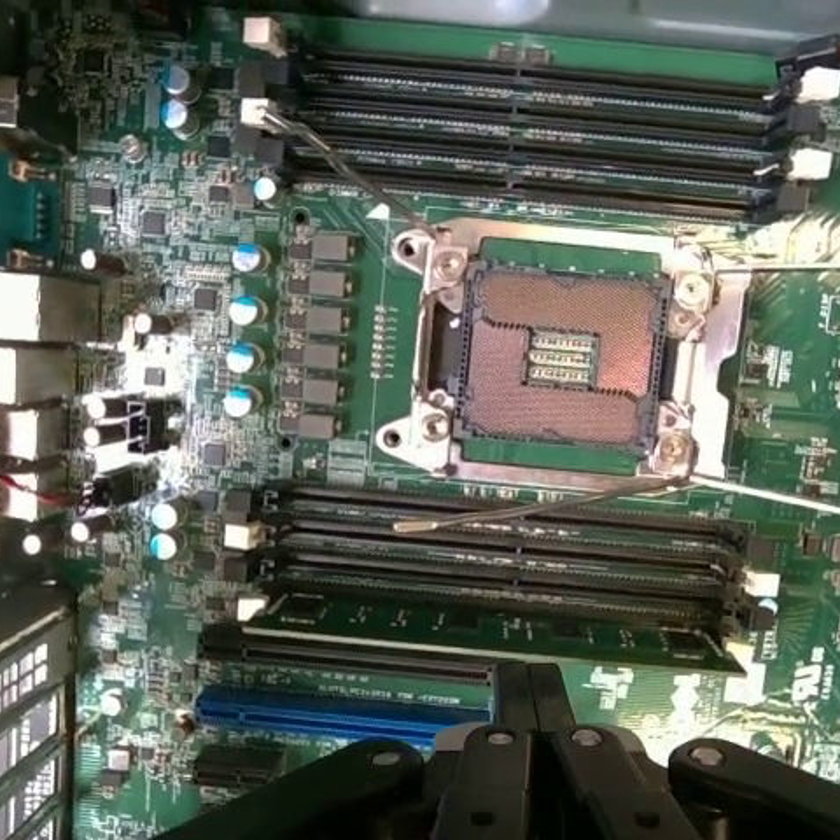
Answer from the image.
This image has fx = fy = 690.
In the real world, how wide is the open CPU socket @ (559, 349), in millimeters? Something like 86 mm.
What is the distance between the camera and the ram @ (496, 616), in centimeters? Roughly 20.3 cm from the viewpoint.
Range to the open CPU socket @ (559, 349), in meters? 0.204 m or so.
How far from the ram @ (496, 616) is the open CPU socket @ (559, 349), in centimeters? The distance is about 8.1 cm.
